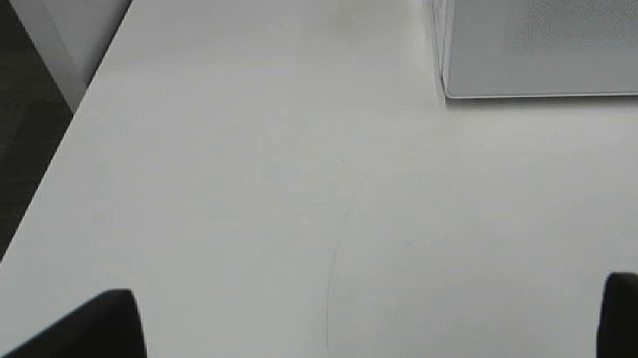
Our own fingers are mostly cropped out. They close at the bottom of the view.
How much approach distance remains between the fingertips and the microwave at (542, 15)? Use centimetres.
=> About 38.6 cm.
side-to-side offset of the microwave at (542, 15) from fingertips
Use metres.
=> Probably 0.141 m to the right.
